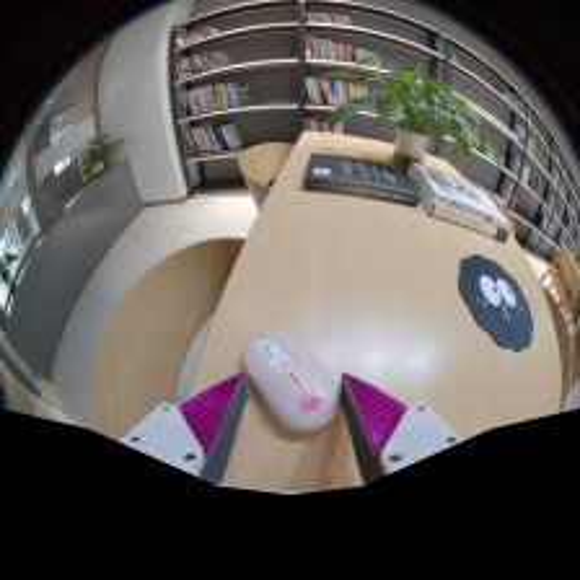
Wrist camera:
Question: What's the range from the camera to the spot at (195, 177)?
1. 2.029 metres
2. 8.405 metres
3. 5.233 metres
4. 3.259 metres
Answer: 1

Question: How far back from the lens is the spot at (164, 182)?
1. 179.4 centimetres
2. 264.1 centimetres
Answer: 1

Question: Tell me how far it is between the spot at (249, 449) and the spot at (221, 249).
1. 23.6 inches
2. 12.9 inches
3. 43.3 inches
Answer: 2

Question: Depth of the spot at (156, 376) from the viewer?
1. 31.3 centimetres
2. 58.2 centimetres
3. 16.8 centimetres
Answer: 1

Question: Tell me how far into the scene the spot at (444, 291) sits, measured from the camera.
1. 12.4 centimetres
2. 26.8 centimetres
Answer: 2

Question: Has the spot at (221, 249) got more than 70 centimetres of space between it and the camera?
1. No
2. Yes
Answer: 1

